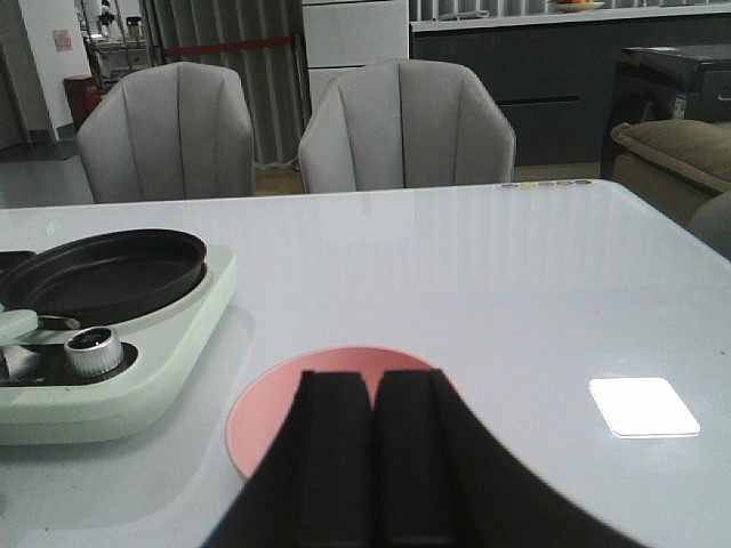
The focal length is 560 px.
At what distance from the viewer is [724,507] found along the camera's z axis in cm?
32.2

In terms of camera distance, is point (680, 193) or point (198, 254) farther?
point (680, 193)

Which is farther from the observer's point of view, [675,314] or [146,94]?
[146,94]

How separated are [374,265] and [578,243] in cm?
25.0

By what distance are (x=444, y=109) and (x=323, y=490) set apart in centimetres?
129.0

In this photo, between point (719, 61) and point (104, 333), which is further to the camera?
point (719, 61)

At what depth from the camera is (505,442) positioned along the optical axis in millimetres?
380

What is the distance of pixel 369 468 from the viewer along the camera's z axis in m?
0.086

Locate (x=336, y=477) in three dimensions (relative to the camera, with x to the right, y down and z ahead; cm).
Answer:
(-0.4, 3.1, 8.0)

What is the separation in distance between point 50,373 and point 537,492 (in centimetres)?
37.8

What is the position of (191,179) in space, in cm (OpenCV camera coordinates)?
(-50.2, -23.8, 165.7)

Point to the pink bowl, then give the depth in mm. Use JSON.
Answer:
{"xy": [268, 417], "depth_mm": 349}

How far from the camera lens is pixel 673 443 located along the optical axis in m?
0.372

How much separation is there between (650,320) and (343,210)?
46.0 cm

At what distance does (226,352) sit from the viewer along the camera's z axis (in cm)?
49.7

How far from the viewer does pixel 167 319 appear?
43.7 centimetres

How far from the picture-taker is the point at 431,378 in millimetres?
108

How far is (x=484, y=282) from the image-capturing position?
60.2 cm
